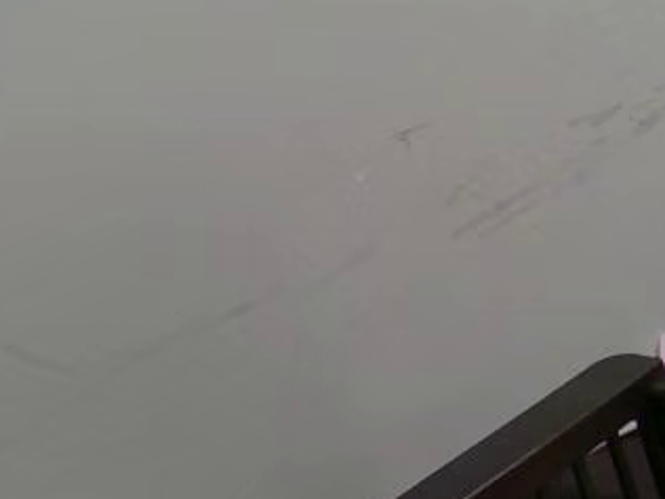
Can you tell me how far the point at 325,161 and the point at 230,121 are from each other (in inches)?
2.15

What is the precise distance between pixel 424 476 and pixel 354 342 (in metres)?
0.098

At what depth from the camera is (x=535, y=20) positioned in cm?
47.8

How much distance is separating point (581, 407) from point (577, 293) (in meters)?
0.112

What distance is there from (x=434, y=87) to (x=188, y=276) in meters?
0.164

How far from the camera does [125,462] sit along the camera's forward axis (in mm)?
401

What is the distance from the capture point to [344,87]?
42.1cm

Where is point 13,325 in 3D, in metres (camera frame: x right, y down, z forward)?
(-0.146, 0.035, 0.372)

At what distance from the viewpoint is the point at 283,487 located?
1.450ft

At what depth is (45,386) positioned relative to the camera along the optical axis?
0.381 meters

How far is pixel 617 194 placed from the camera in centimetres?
52.8

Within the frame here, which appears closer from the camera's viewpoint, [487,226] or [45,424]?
[45,424]

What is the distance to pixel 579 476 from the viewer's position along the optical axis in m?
0.428

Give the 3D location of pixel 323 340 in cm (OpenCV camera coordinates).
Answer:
(-0.5, 4.8, 43.8)

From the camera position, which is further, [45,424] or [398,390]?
[398,390]

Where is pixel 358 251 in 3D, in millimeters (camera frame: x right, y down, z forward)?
(13, 2, 441)

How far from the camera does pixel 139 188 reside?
383mm

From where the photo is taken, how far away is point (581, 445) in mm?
422

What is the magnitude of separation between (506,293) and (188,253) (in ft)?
0.643

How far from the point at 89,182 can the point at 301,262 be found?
11.3 cm
